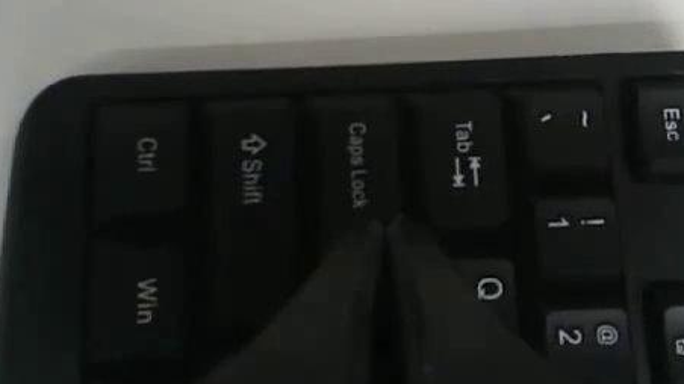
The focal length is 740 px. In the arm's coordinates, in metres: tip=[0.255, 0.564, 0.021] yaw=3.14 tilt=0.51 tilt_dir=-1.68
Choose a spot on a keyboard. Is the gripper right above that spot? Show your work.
Keyboard: at (256, 165)
Spot straight below the gripper: (373, 294)
Offset right in the picture ≈ -0.022 m
Offset up in the picture ≈ 0.024 m
Picture right, in the arm's axes = (cos(yaw), sin(yaw)) = (cos(3.14), sin(3.14)) = (-1.000, 0.002)
Picture up, in the arm's axes = (-sin(yaw), cos(yaw)) = (-0.002, -1.000)
Move = offset right × picture right + offset up × picture up = -0.022 × (-1.000, 0.002) + 0.024 × (-0.002, -1.000) = (0.022, -0.024) m
Target = tip + move = (0.255, 0.564) + (0.022, -0.024) = (0.277, 0.540) m
Length of the move = √(0.022² + (-0.024)²) = 0.033 m
Lined up (within 0.02 m)? 0.033 ≥ 0.02, so no
